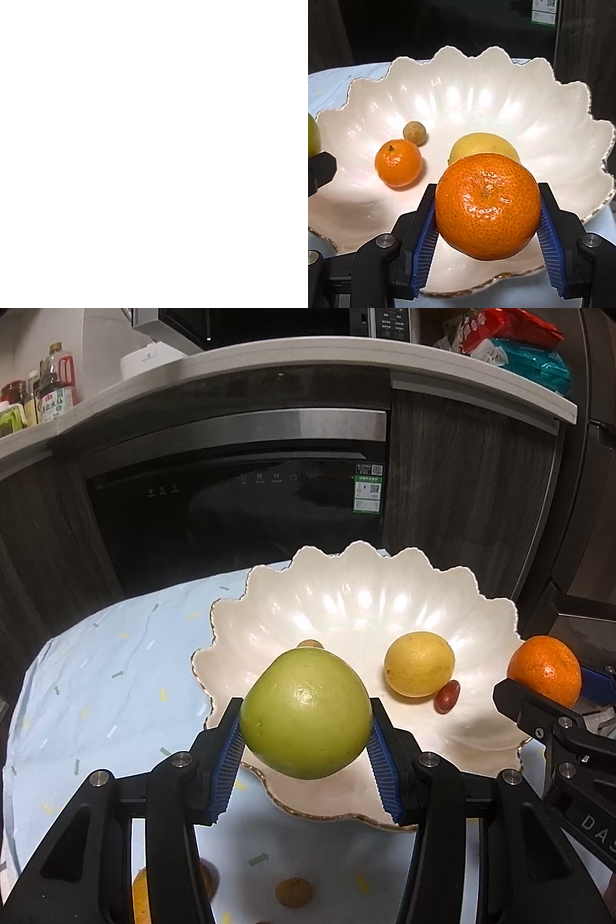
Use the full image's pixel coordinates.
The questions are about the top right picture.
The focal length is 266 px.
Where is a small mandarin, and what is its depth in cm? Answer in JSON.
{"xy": [399, 162], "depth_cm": 22.8}
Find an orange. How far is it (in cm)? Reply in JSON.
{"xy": [487, 205], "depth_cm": 9.0}
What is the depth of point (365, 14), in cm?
59.2
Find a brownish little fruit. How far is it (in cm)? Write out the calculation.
Location: (414, 132)
Endpoints: (405, 127), (428, 139)
Apparent size = √((428 - 405)² + (139 - 127)²) = 26 px
Actual size ≈ 2.8 cm
Distance = focal length · actual size / apparent size = 266 · 2.8 / 26 = 28.6 cm
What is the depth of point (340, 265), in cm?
6.5
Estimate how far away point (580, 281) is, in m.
0.061
